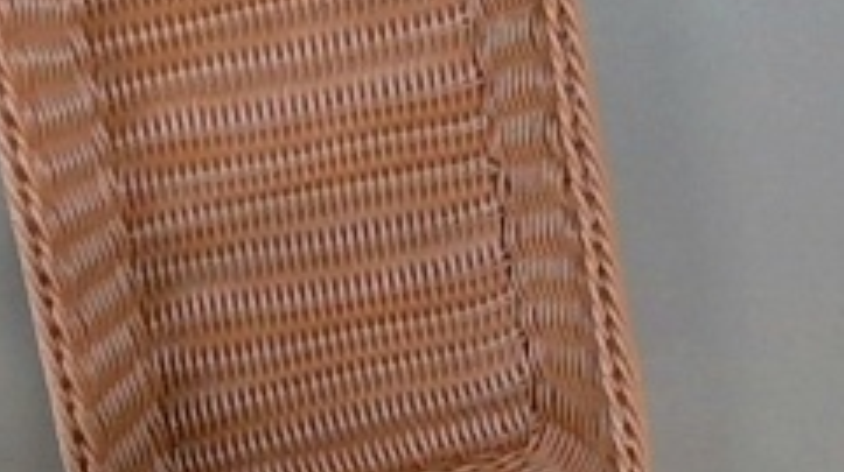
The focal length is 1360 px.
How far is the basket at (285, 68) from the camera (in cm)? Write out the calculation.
Real span ≈ 24.1 cm
Edge pixels: (26, 267), (596, 150)
Span in the image = sqrt((596 - 26)^2 + (267 - 150)^2) = 582 px
Distance = focal length * real span / span in the image = 1360 * 24.1 / 582 = 56.3 cm
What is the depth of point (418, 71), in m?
0.608
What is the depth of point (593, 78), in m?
0.610
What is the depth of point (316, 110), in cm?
61.2
